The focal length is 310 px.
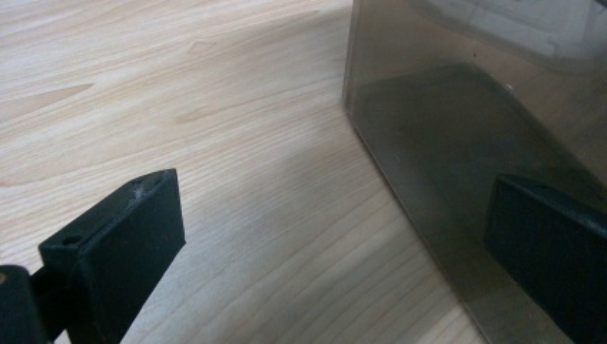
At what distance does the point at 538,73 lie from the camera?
0.227ft

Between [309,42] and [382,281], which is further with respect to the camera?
[309,42]

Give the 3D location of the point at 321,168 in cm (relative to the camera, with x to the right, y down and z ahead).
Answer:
(1.0, -0.2, 17.5)

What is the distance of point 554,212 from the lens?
0.223 feet

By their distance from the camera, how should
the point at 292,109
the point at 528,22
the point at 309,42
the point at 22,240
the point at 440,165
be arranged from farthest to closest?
the point at 309,42 > the point at 292,109 > the point at 22,240 > the point at 440,165 > the point at 528,22

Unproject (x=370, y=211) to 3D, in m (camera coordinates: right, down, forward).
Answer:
(0.035, 0.020, 0.163)

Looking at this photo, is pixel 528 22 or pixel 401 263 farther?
pixel 401 263

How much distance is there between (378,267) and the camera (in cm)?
14.8

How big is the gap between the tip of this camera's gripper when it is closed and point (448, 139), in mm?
44

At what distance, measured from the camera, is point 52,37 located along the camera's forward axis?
0.213 m

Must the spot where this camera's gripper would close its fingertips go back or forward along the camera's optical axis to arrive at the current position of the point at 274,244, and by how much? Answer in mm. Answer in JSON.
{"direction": "forward", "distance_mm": 36}

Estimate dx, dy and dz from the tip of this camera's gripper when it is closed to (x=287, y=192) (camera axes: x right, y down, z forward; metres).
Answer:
(-0.018, 0.003, 0.051)

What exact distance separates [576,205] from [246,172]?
13.6 centimetres

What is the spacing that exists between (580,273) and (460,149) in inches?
1.76

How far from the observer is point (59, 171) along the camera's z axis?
0.160 m

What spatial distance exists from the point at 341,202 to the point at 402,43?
0.276 ft

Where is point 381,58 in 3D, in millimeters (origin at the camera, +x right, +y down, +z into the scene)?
(33, -48, 131)

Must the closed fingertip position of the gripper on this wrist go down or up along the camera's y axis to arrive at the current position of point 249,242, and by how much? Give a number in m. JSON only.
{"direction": "down", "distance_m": 0.026}

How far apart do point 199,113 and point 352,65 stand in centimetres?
9.4

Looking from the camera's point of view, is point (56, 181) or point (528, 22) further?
point (56, 181)

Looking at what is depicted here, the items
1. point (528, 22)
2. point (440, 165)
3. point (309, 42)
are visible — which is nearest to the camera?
point (528, 22)

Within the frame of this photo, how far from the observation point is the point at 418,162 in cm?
14.0

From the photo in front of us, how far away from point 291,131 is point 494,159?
119mm

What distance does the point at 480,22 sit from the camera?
0.255 feet

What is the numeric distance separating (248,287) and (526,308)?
0.338ft

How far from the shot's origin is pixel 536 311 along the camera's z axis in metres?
0.091

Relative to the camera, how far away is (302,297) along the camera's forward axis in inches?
5.44
